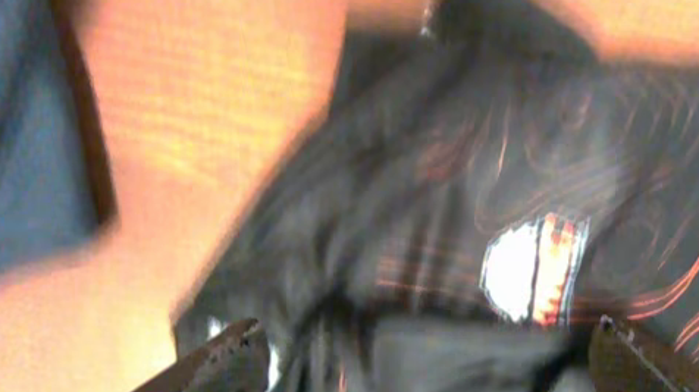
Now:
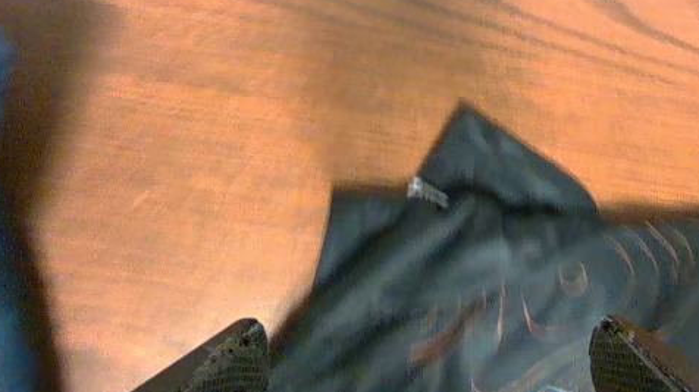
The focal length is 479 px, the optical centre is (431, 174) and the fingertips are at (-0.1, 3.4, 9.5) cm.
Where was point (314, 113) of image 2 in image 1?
out of view
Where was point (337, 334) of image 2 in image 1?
[350, 149]
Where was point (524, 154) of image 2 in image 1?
[526, 3]
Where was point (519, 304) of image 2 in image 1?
[520, 137]
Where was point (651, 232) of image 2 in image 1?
[651, 82]
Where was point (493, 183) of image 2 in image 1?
[496, 25]
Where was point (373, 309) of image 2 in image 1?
[382, 130]
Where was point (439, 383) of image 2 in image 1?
[444, 202]
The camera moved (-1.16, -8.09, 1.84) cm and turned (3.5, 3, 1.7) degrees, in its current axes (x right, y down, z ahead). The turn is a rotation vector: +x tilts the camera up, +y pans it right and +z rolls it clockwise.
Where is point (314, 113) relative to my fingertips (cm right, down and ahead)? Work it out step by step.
In image 1: out of view, so can't triangulate
Depth by eye ≈ 26.1 cm
Right of the camera = (x − centre x) × depth / focal length = (314 − 431) × 26.1 / 479 = -6.4 cm
Down from the camera = (y − centre y) × depth / focal length = (113 − 174) × 26.1 / 479 = -3.3 cm
Offset = (right, down, depth) − fingertips = (-6.4, -3.3, 26.1) − (-0.1, 3.4, 9.5) = (-6.3, -6.7, 16.6) cm
Between the fingers? no
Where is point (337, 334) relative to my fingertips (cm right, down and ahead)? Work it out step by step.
In image 1: (350, 149)
Lens distortion: small
Corrected for the turn = (350, 149) rotated by (-3.5, -3, -1.7) degrees = (324, 181)
Shift in y = 181 − 334 = -153 px
Pixels from centre = 181 − 174 = 7 px
Depth = (focal length × move down − pixels from centre × move ahead) / shift = (479 × (-8.09) − 7 × 1.84) / (-153) = (-3875.11 − 12.88) / (-153) = -3887.99 / (-153) = 25.4 cm
Right of the camera = (x − centre x) × depth / focal length = (337 − 431) × 25.4 / 479 = -5.0 cm
Down from the camera = (y − centre y) × depth / focal length = (334 − 174) × 25.4 / 479 = 8.5 cm
Offset = (right, down, depth) − fingertips = (-5.0, 8.5, 25.4) − (-0.1, 3.4, 9.5) = (-4.9, 5.1, 15.9) cm
Between the fingers? no
